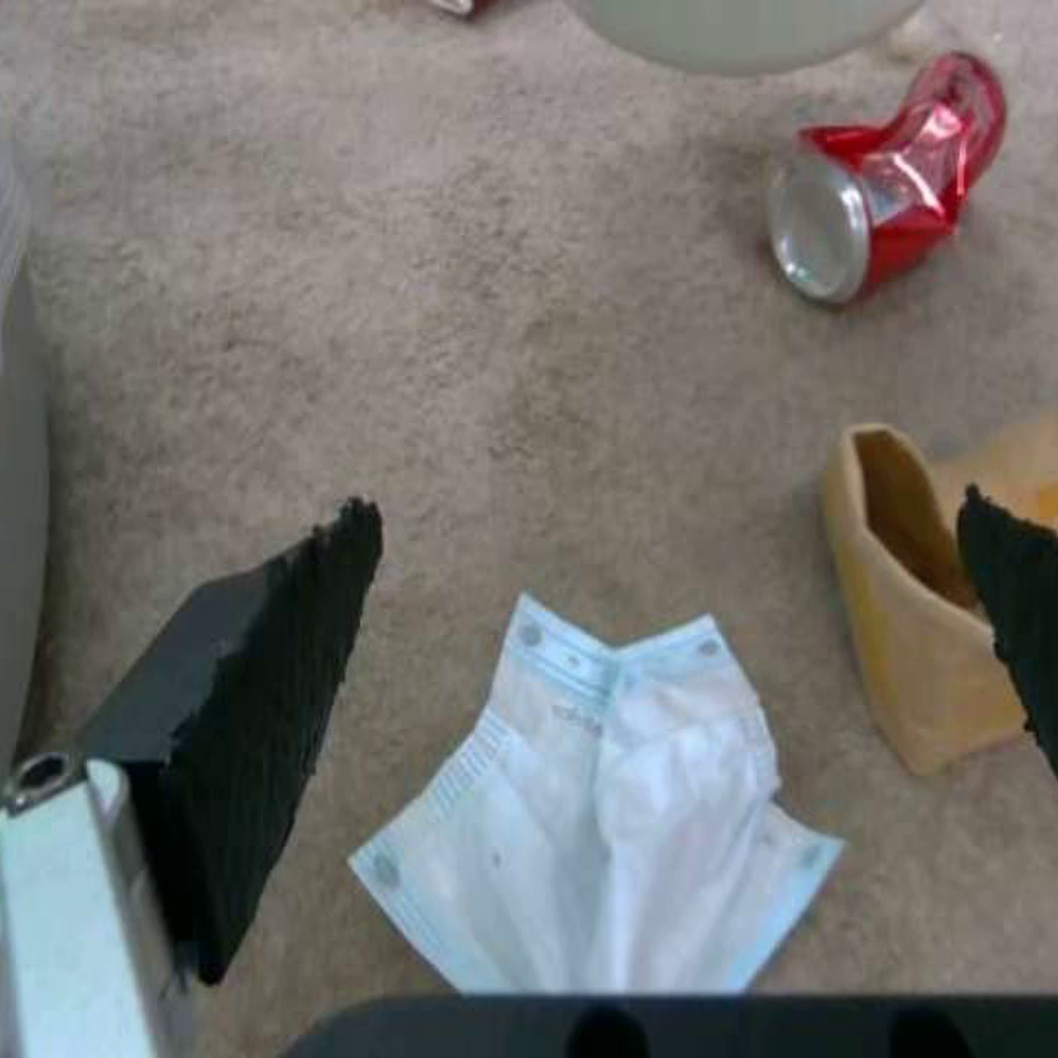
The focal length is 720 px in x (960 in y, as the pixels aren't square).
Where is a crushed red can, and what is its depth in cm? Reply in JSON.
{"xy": [863, 200], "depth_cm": 31.6}
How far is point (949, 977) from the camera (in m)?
0.21
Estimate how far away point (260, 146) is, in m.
0.39
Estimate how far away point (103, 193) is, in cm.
36.5
